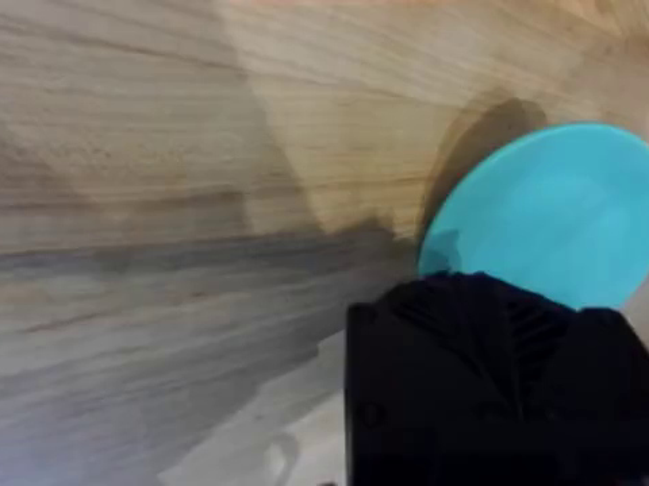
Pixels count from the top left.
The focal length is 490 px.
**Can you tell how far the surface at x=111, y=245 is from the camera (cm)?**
12.1

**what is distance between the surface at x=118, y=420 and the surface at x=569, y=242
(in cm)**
19.2

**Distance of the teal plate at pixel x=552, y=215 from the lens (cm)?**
21.3

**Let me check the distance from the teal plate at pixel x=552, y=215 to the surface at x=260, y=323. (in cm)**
13.7

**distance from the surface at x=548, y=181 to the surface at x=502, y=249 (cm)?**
3.4

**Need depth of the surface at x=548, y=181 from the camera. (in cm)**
20.6

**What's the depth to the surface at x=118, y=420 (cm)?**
13.8

